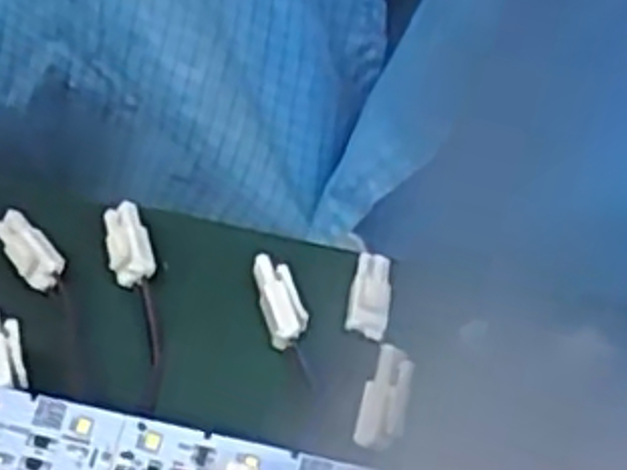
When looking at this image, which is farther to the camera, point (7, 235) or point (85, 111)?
point (85, 111)

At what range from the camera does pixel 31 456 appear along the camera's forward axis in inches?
10.20

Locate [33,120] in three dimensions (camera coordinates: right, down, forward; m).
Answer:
(-0.097, -0.040, 0.385)

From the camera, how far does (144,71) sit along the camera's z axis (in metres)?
0.352

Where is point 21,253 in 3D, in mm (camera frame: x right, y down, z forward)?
(-82, 5, 313)

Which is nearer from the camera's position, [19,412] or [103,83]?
[19,412]

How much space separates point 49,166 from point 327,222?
0.118m

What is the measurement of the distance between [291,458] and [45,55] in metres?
0.169

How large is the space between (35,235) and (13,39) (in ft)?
0.269

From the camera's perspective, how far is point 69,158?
39.2 cm

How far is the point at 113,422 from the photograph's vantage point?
0.266 metres

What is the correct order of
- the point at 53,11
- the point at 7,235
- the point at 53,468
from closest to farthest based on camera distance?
1. the point at 53,468
2. the point at 7,235
3. the point at 53,11

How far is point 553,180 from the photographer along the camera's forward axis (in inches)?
12.84

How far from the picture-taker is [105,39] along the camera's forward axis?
0.348m

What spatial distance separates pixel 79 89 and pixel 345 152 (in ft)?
0.324

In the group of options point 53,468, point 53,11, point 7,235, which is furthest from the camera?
point 53,11

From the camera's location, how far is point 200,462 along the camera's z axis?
262mm

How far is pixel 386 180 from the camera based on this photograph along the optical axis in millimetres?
317

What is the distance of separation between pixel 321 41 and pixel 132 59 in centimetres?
6.8

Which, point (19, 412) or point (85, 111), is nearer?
point (19, 412)

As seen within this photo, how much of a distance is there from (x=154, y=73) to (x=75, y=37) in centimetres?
2.8

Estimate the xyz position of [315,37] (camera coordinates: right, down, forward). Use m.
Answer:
(0.001, -0.056, 0.317)

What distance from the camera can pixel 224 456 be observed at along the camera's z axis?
263 millimetres
